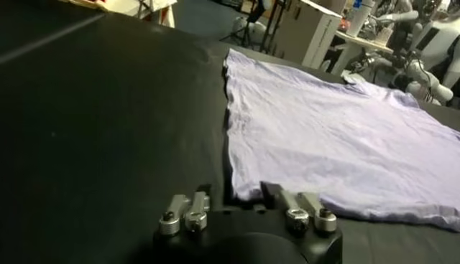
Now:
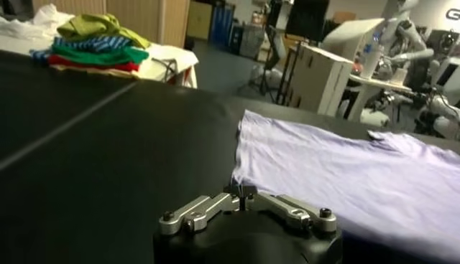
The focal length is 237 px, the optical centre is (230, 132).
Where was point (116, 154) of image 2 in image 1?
[80, 90]
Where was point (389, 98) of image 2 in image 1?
[369, 60]
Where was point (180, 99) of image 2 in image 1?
[156, 37]
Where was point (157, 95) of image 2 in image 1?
[128, 31]
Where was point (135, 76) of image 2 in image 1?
[101, 7]
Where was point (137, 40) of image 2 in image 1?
out of view
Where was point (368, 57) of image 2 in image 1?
[357, 13]
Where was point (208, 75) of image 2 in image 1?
[188, 22]
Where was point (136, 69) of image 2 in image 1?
[103, 1]
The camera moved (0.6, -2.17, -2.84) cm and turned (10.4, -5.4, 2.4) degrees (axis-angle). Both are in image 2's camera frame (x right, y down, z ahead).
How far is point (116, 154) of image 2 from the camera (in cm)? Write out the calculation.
Match in image 1: (80, 90)
Lens distortion: small
Without the rotation = (80, 90) rotated by (-10.4, 5.4, -2.4) degrees = (111, 140)
Shift in y = 140 - 154 = -14 px
Pixels from centre = 140 - 132 = 8 px
Depth = (focal length * move down - pixels from centre * move ahead) / shift = (237 * (-2.17) - 8 * (-2.84)) / (-14) = (-514.29 - (-22.72)) / (-14) = -491.57 / (-14) = 35.1 cm
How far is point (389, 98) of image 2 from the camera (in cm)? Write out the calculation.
Match in image 1: (369, 60)
Lens distortion: small
Without the rotation = (369, 60) rotated by (-10.4, 5.4, -2.4) degrees = (392, 96)
Shift in x = 392 - 389 = 3 px, too small to triangulate
Depth by eye ~ 206.8 cm
